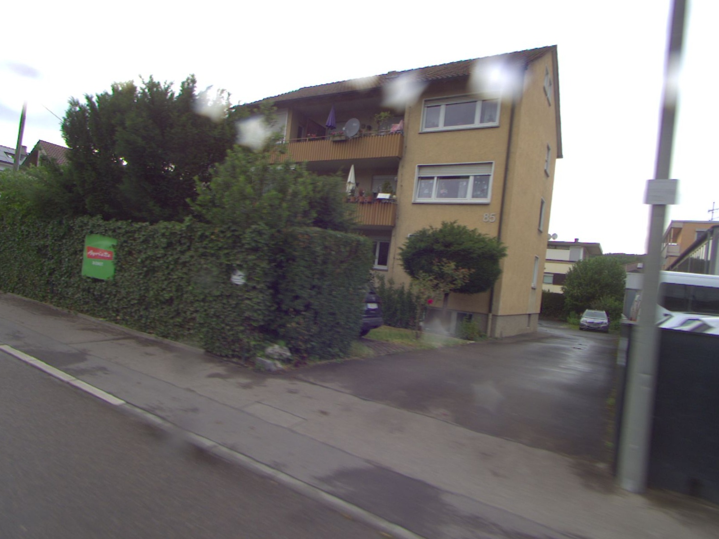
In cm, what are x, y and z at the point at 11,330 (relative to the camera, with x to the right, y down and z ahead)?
(-561, 95, 691)

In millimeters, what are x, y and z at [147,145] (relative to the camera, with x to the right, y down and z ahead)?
(-3822, -2145, 7895)

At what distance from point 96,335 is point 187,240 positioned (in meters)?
2.20

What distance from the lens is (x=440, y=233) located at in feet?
47.1

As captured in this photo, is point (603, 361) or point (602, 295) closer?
point (603, 361)

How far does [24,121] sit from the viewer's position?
54.2 feet

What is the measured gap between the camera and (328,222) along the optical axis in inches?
297

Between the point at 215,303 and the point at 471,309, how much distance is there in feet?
39.3

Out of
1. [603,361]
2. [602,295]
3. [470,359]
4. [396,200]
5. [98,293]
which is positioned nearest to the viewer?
[98,293]

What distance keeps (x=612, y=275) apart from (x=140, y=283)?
41.4 meters

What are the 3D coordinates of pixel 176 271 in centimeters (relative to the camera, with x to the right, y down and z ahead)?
(-300, 4, 716)

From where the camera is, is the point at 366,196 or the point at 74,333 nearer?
the point at 74,333

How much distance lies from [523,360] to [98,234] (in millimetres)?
9830

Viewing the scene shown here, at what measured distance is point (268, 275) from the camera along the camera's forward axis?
6.41m

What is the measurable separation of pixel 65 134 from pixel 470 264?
1100 centimetres

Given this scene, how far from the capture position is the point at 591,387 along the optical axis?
8.23 m

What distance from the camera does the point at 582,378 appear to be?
9.24 m

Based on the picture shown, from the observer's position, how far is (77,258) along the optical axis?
8942 millimetres

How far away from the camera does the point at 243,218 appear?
6331 millimetres

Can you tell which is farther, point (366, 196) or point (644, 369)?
point (366, 196)

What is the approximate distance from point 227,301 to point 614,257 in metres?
42.2

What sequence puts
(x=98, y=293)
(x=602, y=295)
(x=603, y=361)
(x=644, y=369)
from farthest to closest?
(x=602, y=295) > (x=603, y=361) > (x=98, y=293) > (x=644, y=369)

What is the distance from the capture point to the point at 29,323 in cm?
757
